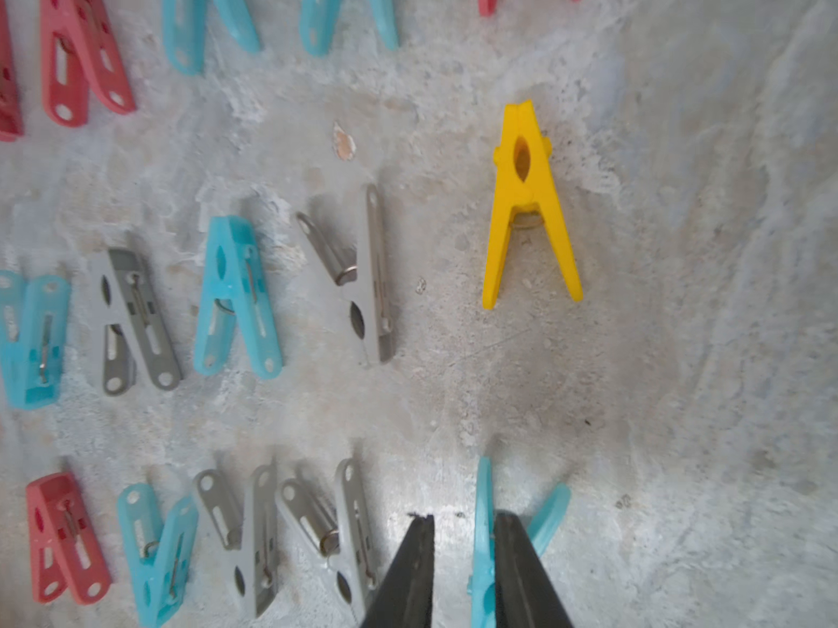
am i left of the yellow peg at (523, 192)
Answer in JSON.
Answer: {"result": true}
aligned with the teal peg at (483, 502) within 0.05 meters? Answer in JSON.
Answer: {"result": true}
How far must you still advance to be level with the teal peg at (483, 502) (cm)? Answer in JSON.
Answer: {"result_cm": 2.4}
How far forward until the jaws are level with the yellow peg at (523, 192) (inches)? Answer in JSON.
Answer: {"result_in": 1.9}
